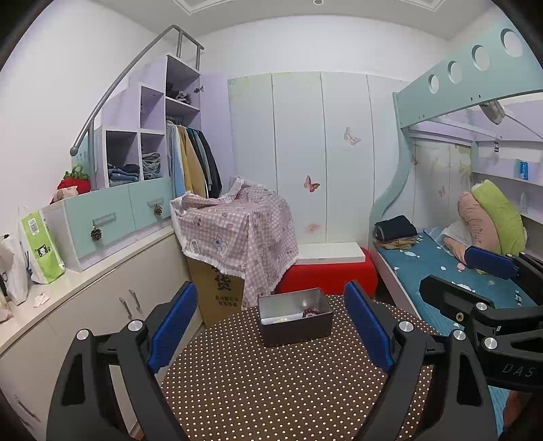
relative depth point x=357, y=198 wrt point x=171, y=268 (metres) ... 0.6
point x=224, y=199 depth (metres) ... 1.5
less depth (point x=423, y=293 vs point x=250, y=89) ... point x=423, y=293
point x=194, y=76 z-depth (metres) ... 1.4
